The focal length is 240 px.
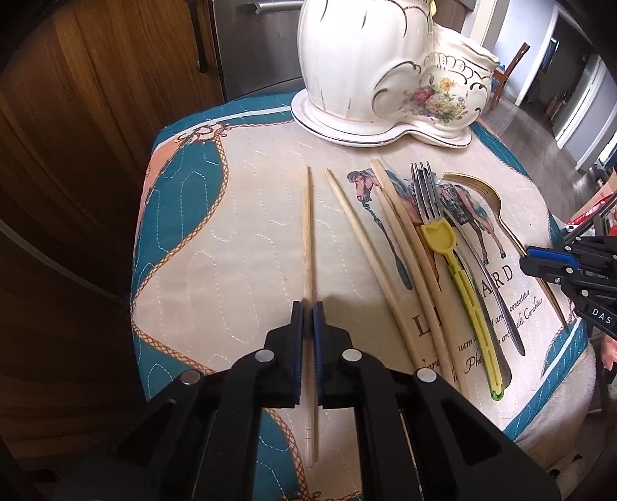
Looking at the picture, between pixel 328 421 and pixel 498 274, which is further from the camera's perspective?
pixel 498 274

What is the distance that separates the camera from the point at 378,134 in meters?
0.161

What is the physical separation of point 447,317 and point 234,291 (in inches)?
5.21

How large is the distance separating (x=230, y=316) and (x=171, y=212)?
87 millimetres

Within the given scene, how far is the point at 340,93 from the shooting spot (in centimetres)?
13.0

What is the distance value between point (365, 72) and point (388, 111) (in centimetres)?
4.1

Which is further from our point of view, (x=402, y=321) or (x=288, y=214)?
(x=288, y=214)

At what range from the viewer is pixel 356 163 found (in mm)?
178

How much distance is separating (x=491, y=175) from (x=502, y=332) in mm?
164

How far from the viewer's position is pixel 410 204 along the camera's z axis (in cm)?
16.2

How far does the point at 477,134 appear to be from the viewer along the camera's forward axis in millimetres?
217

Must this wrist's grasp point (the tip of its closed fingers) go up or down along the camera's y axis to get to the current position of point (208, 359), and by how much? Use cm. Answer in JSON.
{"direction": "down", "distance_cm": 2.4}

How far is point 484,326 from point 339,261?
108 mm

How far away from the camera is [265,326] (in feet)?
0.406

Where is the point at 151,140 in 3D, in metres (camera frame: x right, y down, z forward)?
(-0.258, -0.189, 0.303)

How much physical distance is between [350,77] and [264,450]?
219 millimetres

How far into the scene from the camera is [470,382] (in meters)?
0.108

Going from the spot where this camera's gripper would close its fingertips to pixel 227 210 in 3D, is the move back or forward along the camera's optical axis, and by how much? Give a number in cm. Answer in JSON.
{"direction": "forward", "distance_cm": 2.2}

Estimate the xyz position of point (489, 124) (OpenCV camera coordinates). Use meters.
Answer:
(0.283, -0.198, 0.242)

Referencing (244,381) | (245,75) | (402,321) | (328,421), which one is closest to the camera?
(244,381)

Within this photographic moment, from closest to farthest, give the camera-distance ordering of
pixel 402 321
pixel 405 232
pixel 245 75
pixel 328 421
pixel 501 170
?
pixel 328 421
pixel 402 321
pixel 405 232
pixel 501 170
pixel 245 75

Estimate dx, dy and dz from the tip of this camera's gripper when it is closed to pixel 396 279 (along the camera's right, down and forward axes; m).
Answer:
(0.056, -0.019, 0.008)

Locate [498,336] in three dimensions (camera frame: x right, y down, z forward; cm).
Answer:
(14.0, 6.0, 12.1)

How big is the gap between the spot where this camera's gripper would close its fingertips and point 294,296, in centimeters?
1.2

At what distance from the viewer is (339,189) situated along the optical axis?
161 mm

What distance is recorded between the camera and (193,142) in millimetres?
176
